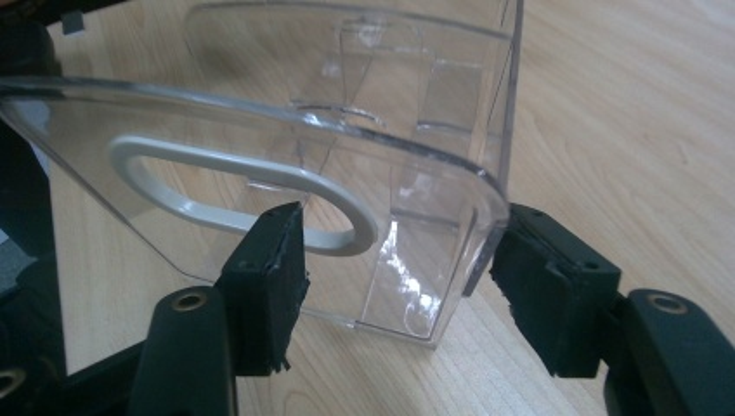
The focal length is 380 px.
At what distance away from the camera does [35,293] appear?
316 millimetres

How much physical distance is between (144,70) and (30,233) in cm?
24.0

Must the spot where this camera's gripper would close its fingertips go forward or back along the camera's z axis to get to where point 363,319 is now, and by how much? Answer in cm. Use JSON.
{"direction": "forward", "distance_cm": 8.9}

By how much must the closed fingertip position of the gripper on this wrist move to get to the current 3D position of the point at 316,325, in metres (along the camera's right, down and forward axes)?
(-0.036, 0.057, 0.090)

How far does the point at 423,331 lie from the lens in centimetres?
19.6

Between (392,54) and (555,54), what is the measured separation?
0.141m

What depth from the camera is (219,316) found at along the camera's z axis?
0.063m

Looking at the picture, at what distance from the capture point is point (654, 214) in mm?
227

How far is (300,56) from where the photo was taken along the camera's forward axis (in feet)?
1.145

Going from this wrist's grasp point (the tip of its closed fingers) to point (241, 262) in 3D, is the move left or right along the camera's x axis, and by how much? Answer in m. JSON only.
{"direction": "left", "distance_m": 0.033}

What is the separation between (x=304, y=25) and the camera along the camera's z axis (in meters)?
0.375

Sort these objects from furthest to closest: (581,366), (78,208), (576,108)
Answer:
(576,108) > (78,208) > (581,366)

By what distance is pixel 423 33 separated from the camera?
0.353 meters

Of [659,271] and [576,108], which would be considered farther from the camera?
[576,108]

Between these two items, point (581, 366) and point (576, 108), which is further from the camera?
point (576, 108)

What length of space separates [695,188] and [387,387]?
0.748 feet

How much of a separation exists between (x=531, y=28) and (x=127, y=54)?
0.386 meters

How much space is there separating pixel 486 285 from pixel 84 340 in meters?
0.224

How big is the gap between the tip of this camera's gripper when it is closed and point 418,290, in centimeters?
10.6

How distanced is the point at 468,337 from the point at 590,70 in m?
0.249

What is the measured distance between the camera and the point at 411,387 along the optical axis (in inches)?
7.16

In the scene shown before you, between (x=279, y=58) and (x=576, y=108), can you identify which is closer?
(x=576, y=108)

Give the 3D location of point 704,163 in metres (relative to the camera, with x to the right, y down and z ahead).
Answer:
(0.223, -0.029, 0.247)

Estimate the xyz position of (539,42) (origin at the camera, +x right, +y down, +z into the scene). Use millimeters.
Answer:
(153, -146, 332)

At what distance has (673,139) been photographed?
0.852ft

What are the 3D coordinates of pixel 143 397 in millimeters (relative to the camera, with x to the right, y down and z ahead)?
(-29, 25, 48)

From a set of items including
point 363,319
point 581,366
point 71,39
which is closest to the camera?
point 581,366
